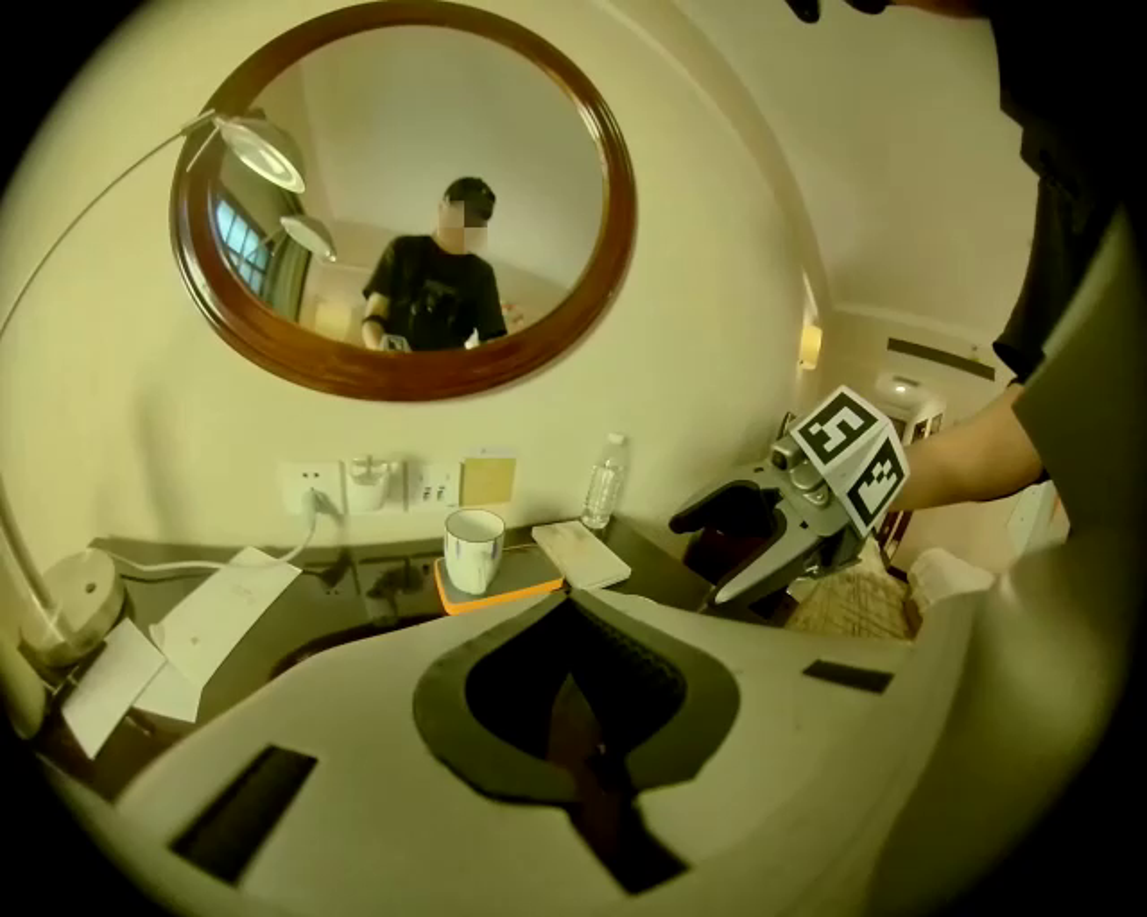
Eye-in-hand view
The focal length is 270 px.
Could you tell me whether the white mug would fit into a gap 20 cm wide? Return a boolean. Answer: True
